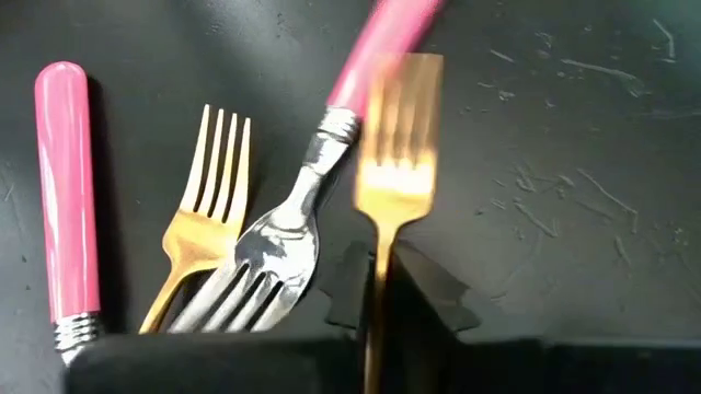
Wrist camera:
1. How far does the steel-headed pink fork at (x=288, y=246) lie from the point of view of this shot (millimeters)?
about 106mm
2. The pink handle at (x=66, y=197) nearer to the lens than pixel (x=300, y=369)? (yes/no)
no
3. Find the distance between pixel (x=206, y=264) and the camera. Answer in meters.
about 0.107m
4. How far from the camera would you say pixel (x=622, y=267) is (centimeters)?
about 9.8cm
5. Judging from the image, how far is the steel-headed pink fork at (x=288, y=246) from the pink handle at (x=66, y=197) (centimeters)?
about 7.6cm
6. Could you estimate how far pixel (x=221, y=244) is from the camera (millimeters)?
about 109mm
